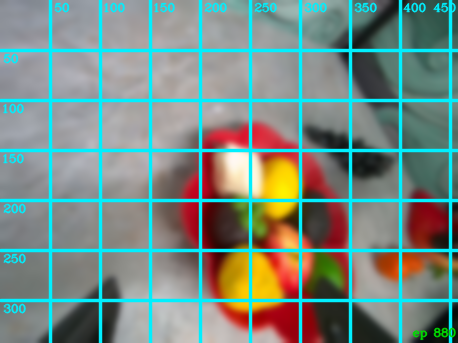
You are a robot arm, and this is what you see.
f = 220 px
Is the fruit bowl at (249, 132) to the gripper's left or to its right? Right.
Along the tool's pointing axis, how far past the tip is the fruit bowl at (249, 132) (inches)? Approximately 9.6 inches.
